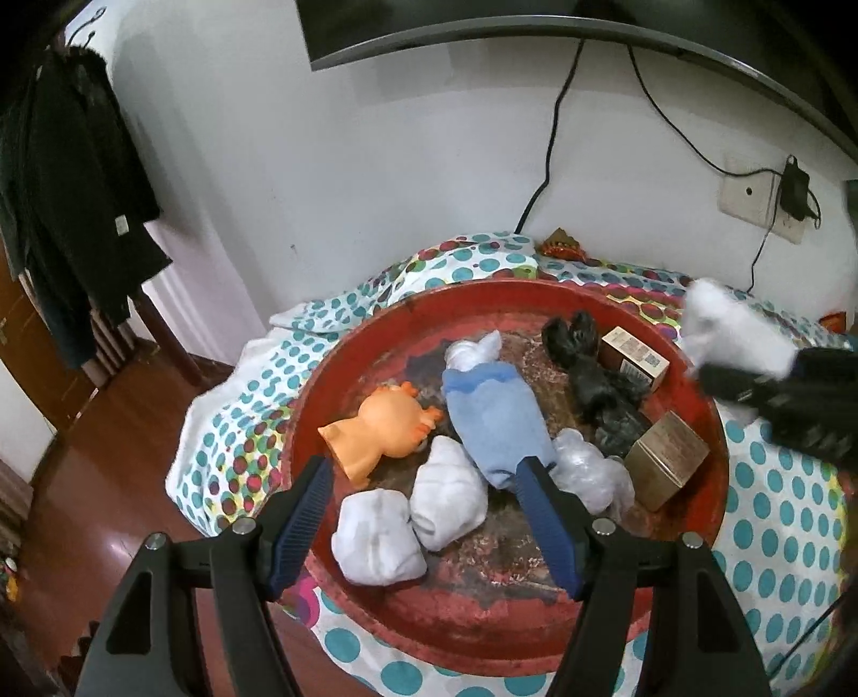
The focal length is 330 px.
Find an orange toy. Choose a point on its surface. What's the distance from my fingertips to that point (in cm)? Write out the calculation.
Where the fingertips would meet: at (423, 456), depth ≈ 13.1 cm
Orange toy: at (391, 424), depth ≈ 21.4 cm
Forward = object depth - fingertip depth = 21.4 - 13.1 = 8.3 cm
Right of the fingertips ≈ -2.1 cm
Down from the fingertips ≈ 0.1 cm
Straight-line distance = √(forward² + right² + down²) = √(8.3² + (-2.1)² + 0.1²) = 8.6 cm
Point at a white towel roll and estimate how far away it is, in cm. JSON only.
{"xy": [451, 492], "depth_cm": 17.6}
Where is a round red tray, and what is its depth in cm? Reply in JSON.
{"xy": [487, 610], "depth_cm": 15.4}
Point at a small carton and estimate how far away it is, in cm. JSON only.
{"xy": [668, 453], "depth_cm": 15.5}
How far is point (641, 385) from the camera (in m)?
0.221
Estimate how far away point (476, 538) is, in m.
0.189
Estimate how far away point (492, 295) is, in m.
0.325
